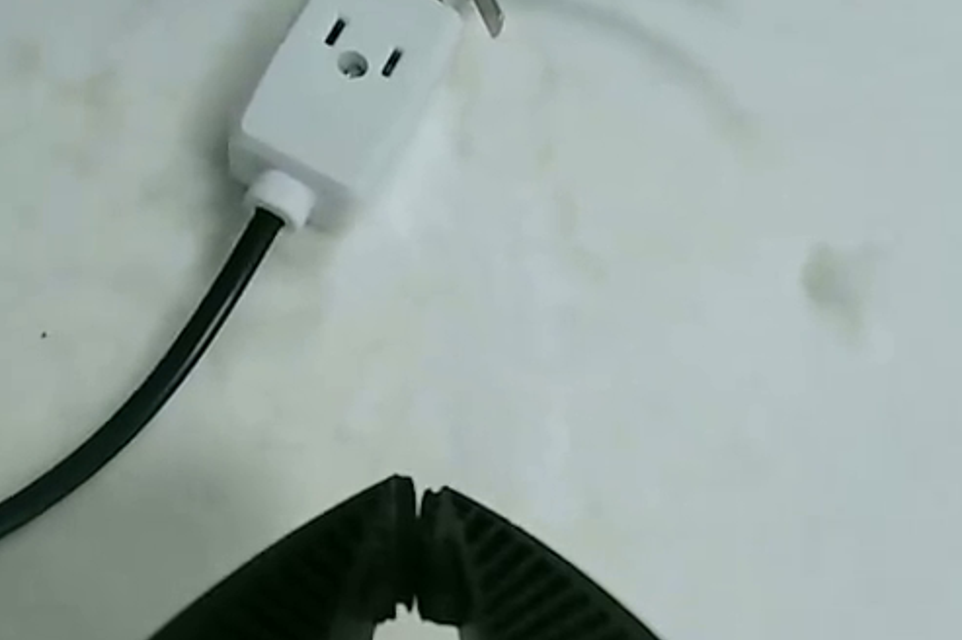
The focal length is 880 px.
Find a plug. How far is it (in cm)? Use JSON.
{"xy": [342, 96], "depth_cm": 16.2}
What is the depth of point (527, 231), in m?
0.188
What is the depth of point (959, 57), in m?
0.241
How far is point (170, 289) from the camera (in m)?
0.163
